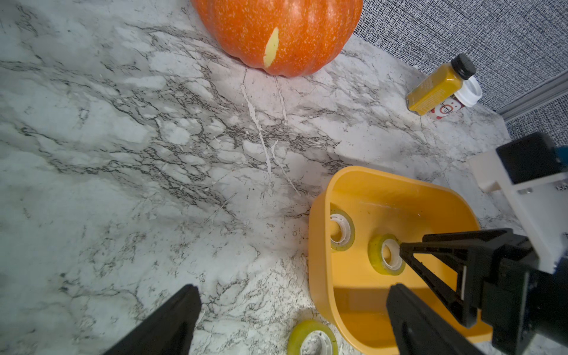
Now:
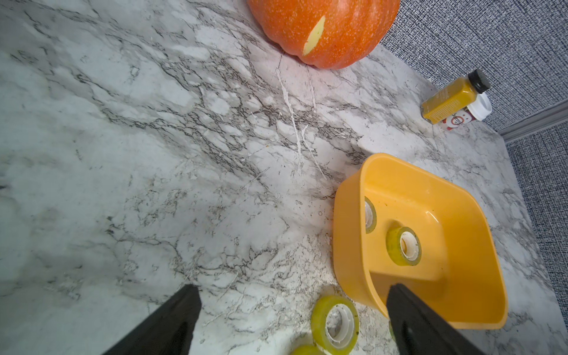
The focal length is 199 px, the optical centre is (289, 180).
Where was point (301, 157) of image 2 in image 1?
[272, 176]
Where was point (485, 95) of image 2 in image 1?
[473, 78]
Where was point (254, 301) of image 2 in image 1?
[224, 339]
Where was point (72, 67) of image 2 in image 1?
[15, 121]
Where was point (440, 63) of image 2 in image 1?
[425, 48]
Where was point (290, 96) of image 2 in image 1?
[257, 111]
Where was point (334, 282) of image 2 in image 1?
[311, 305]
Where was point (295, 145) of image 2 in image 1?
[264, 165]
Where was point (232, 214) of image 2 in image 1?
[197, 249]
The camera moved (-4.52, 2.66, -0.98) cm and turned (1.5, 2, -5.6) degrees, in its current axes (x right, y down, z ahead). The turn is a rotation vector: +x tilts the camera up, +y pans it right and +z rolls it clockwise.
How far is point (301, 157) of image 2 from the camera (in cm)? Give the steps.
In image 1: (272, 176)
Lens distortion: small
Corrected for the turn = (272, 176) rotated by (-1.5, -2, 5.6) degrees = (265, 179)
Shift in x = 265 - 301 = -36 px
Pixels from centre = 265 - 289 = -24 px
Depth = (focal length * move right - pixels from centre * move ahead) / shift = (199 * (-4.52) - (-24) * (-0.98)) / (-36) = (-899.48 - 23.52) / (-36) = -923 / (-36) = 25.6 cm
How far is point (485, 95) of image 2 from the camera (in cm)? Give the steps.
In image 1: (473, 78)
Lens distortion: small, but non-square pixels can throw off triangulation
Depth ~ 39.6 cm
